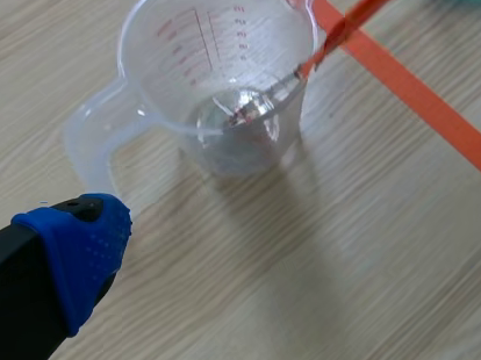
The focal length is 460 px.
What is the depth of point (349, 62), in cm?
30.5
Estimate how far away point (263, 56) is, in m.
0.28
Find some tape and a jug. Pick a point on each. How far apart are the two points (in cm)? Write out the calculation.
Tape: pixel (422, 103), depth ≈ 29.2 cm
Jug: pixel (219, 69), depth ≈ 28.8 cm
Gap across the image ≈ 13.1 cm
Depth gap = 29.2 - 28.8 = 0.4 cm
Total distance = √(gap across the image² + depth gap²) = √(13.1² + 0.4²) = 13.1 cm
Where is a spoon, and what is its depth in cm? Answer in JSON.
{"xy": [346, 22], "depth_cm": 31.3}
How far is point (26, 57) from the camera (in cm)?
31.9
